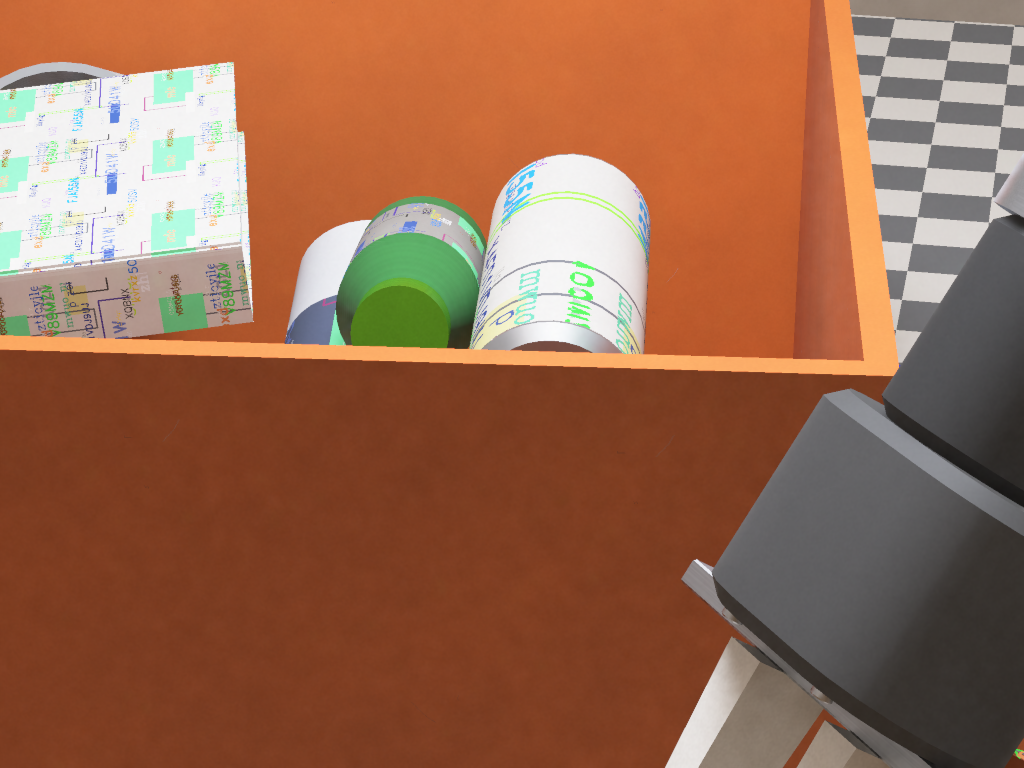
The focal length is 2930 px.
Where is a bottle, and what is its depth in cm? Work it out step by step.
Location: (413, 278)
Edge pixels: (349, 264), (479, 286)
Size in pixels = √((479 − 349)² + (286 − 264)²) = 132 px
Real size ≈ 4.2 cm
Depth = focal length × real size / size in pixels = 2930 × 4.2 / 132 = 93.2 cm
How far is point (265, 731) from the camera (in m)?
0.752
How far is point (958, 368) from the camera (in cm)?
56.7
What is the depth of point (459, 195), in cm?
110.7
